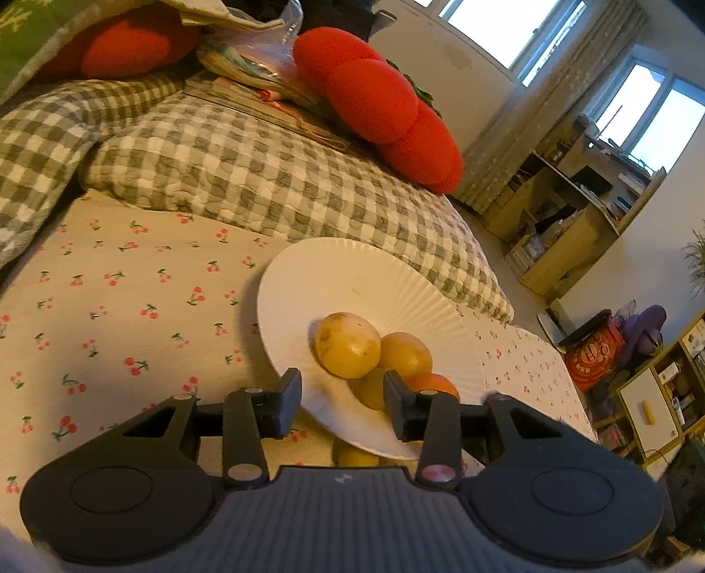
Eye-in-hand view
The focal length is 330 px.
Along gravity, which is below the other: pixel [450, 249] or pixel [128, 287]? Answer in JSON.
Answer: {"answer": "pixel [128, 287]"}
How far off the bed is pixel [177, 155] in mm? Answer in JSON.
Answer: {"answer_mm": 51}
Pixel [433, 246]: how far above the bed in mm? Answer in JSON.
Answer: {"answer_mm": 47}
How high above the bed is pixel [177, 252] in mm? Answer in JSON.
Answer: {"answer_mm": 0}
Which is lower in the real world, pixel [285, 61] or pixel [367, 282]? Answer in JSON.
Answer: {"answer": "pixel [367, 282]"}
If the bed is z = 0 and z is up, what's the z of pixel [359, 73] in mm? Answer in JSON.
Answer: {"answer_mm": 171}
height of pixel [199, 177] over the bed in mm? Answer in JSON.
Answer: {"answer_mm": 37}
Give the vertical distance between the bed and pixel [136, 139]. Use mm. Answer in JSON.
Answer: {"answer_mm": 52}
